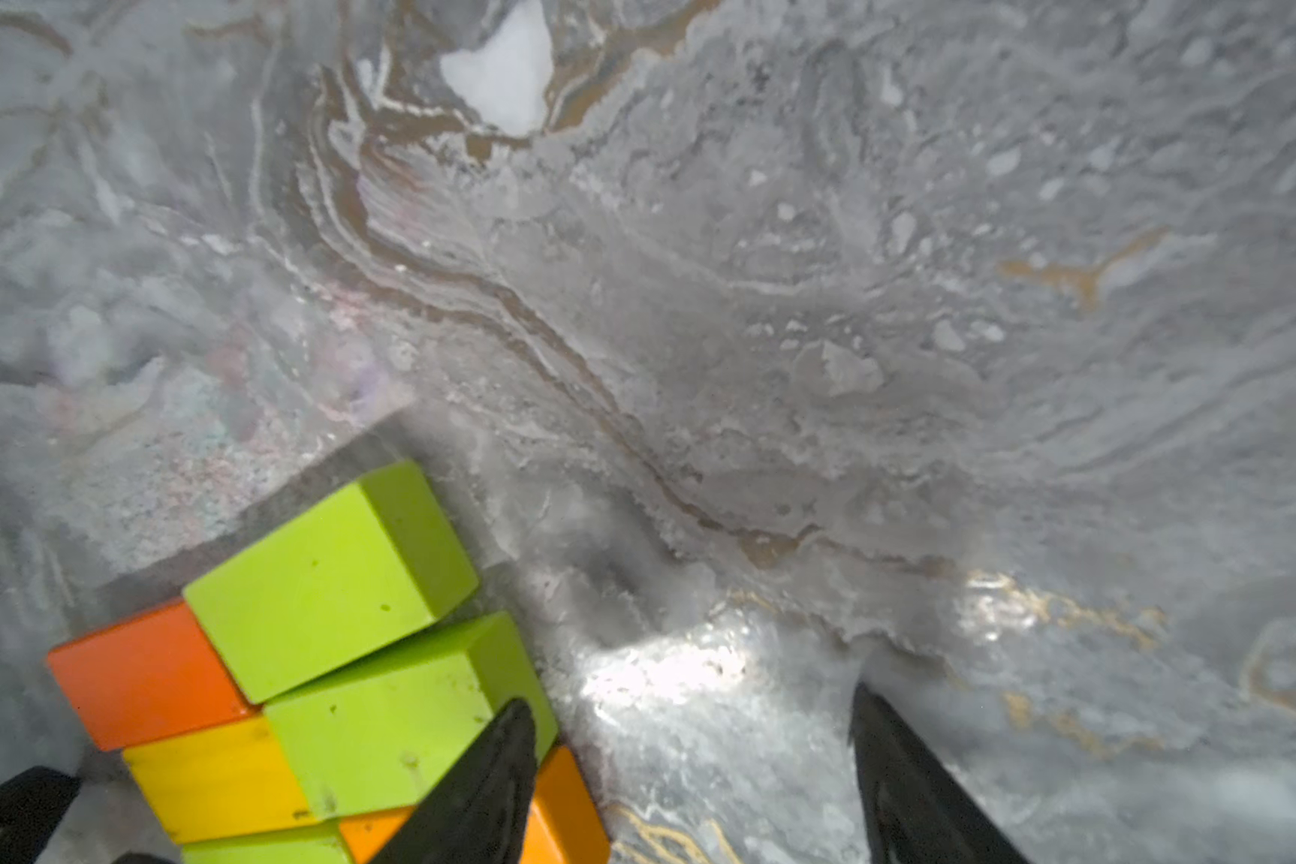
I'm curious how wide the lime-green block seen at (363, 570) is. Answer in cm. 2.9 cm
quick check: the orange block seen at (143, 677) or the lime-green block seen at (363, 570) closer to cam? The lime-green block
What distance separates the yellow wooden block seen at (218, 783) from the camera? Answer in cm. 12.3 cm
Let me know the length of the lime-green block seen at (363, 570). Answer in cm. 5.9 cm
